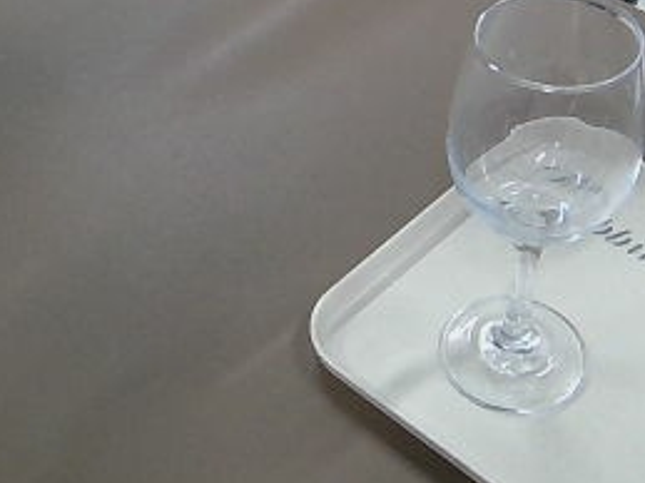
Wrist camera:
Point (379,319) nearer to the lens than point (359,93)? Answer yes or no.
yes
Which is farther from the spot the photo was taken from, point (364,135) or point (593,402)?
point (364,135)
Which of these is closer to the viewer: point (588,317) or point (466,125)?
point (466,125)
